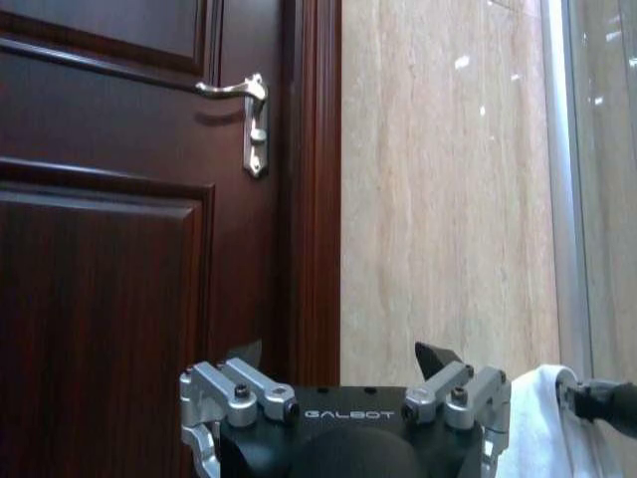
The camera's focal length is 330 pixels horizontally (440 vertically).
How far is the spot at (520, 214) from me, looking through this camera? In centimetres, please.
roughly 63.8 centimetres
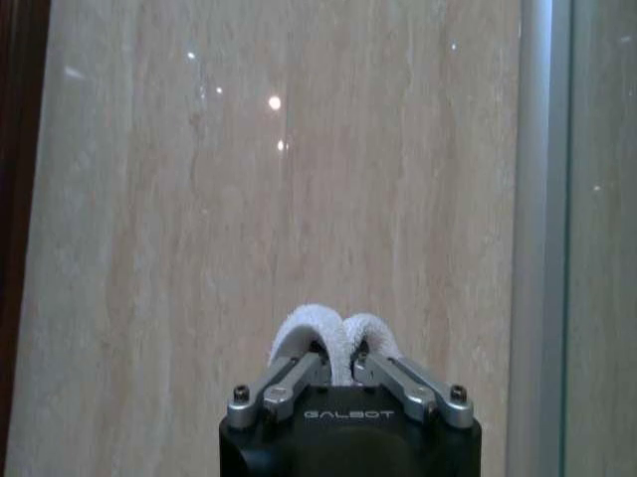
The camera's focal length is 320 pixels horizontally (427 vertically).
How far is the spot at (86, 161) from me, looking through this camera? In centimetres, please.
roughly 30.0 centimetres
